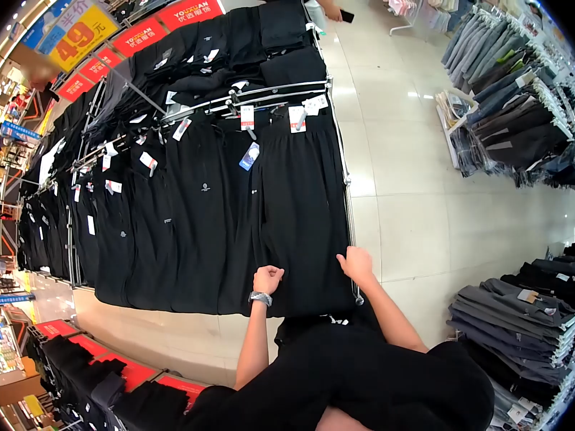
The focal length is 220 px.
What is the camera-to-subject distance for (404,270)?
1424 millimetres

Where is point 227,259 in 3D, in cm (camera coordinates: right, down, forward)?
(-20.6, 15.2, 73.3)

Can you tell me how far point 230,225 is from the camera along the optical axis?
766 millimetres

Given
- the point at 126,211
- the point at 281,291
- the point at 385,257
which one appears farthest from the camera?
the point at 385,257

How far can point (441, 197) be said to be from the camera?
146.2 centimetres

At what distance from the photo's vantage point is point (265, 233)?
71.1 centimetres

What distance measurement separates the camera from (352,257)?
56.6cm

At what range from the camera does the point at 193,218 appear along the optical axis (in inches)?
31.10

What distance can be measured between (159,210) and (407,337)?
0.962 metres

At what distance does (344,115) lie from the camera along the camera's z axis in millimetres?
1639

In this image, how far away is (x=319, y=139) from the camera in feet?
2.148

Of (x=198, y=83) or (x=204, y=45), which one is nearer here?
(x=198, y=83)

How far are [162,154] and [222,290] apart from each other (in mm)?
592

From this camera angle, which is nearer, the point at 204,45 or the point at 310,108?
the point at 310,108

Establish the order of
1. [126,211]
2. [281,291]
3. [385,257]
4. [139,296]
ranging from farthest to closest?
[385,257] → [126,211] → [139,296] → [281,291]

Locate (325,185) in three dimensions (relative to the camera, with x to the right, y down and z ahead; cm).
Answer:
(11.1, -8.8, 64.9)

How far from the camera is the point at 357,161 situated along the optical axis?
1.545 m

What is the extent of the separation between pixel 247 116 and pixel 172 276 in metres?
0.654

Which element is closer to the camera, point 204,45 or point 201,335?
point 204,45

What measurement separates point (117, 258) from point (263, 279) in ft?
2.441

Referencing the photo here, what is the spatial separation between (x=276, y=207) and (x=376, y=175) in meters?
1.135

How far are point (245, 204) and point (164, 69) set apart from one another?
759mm

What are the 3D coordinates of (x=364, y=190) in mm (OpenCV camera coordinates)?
(541, -177, 1492)
